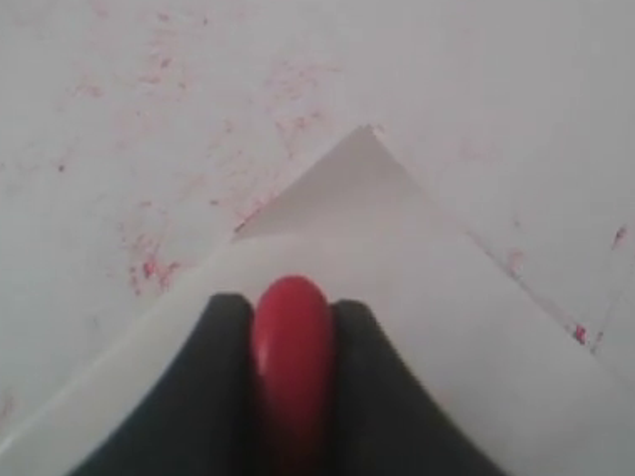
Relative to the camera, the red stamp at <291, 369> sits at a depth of 102mm.
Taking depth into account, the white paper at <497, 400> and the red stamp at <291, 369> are 69mm apart.
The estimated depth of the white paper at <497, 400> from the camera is 158mm.
